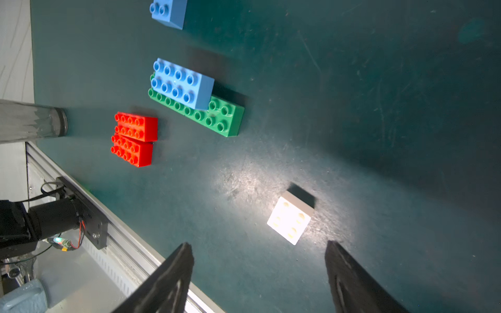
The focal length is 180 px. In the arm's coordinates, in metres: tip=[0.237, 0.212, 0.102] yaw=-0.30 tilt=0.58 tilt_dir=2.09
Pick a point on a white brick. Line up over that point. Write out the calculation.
White brick: pixel (290, 219)
Where the gripper would land: (288, 207)
Offset right in the image ≈ 0.002 m
Offset up in the image ≈ -0.010 m
Image right, in the arm's axes = (cos(yaw), sin(yaw)) = (cos(-0.30), sin(-0.30)) = (0.955, -0.296)
Image up, in the arm's axes = (-sin(yaw), cos(yaw)) = (0.296, 0.955)
Move = offset right × image right + offset up × image up = 0.002 × (0.955, -0.296) + (-0.010) × (0.296, 0.955) = (-0.001, -0.010) m
Target = tip + move = (0.237, 0.212) + (-0.001, -0.010) = (0.236, 0.202) m
Length of the move = √((-0.001)² + (-0.010)²) = 0.010 m
Lined up to begin with (within 0.02 m)? 0.010 < 0.02, so yes
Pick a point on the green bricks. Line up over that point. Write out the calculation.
Green bricks: pixel (225, 116)
Where the gripper would land: (288, 207)
Offset right in the image ≈ -0.068 m
Offset up in the image ≈ 0.082 m
Image right, in the arm's axes = (cos(yaw), sin(yaw)) = (cos(-0.30), sin(-0.30)) = (0.955, -0.296)
Image up, in the arm's axes = (-sin(yaw), cos(yaw)) = (0.296, 0.955)
Move = offset right × image right + offset up × image up = -0.068 × (0.955, -0.296) + 0.082 × (0.296, 0.955) = (-0.041, 0.098) m
Target = tip + move = (0.237, 0.212) + (-0.041, 0.098) = (0.196, 0.310) m
Length of the move = √((-0.041)² + 0.098²) = 0.106 m
Lined up to begin with (within 0.02 m)? 0.106 ≥ 0.02, so no
